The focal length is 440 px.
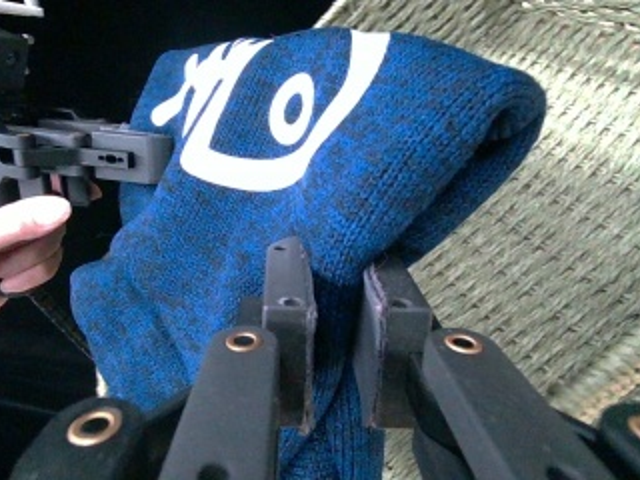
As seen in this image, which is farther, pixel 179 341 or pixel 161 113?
pixel 161 113

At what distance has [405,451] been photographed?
0.798 ft

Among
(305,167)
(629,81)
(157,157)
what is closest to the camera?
(305,167)

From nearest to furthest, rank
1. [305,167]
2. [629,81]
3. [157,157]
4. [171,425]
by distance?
[171,425], [305,167], [157,157], [629,81]

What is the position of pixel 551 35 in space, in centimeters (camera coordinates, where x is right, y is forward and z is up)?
(16.7, 33.0, 14.9)

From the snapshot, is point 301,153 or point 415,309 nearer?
point 415,309

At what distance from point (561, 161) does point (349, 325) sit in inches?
9.49

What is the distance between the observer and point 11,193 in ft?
0.741

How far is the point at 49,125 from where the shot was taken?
230 millimetres

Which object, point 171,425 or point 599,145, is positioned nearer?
point 171,425

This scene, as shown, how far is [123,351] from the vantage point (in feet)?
0.536

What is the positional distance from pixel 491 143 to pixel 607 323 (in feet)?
0.573

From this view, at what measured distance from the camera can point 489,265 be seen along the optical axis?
27.1cm

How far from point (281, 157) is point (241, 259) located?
0.110ft

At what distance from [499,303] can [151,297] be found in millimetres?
190

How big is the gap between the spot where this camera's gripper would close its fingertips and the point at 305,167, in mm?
26

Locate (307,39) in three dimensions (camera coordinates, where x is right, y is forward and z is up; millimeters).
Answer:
(-4, 138, 64)

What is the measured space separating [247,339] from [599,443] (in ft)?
0.161

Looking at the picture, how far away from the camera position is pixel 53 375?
1117 mm

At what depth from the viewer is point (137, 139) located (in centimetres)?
20.4

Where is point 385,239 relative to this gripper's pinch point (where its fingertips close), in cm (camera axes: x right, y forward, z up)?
(1.4, -2.2, 0.7)

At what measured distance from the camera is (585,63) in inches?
11.93

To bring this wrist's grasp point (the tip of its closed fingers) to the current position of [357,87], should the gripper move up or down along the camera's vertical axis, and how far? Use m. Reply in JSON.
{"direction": "up", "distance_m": 0.043}

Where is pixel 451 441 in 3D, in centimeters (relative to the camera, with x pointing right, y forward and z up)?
(1.9, 6.4, -2.9)

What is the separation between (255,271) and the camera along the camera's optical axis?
126mm

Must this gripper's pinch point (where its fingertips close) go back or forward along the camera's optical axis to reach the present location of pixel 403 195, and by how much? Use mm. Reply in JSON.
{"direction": "back", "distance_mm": 25}
